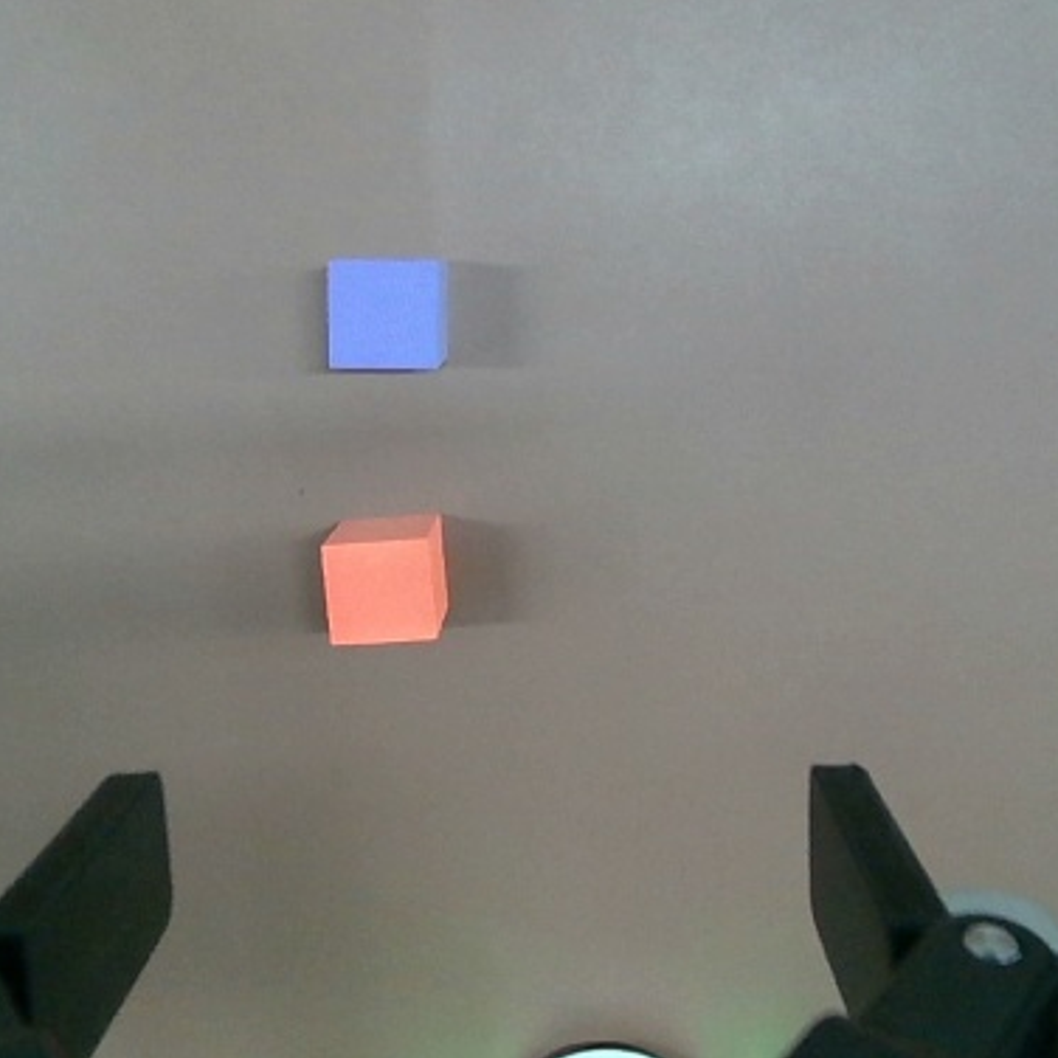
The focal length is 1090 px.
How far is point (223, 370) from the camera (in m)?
0.67
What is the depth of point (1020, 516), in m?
0.68
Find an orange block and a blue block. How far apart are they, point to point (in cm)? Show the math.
Orange block: at (381, 561), depth ≈ 62.6 cm
Blue block: at (389, 302), depth ≈ 60.1 cm
Offset in the image plane ≈ 14.7 cm
Depth offset = 62.6 - 60.1 = 2.5 cm
Total distance = √(offset in the image plane² + depth offset²) = √(14.7² + 2.5²) = 14.9 cm
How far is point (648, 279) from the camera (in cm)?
65.9
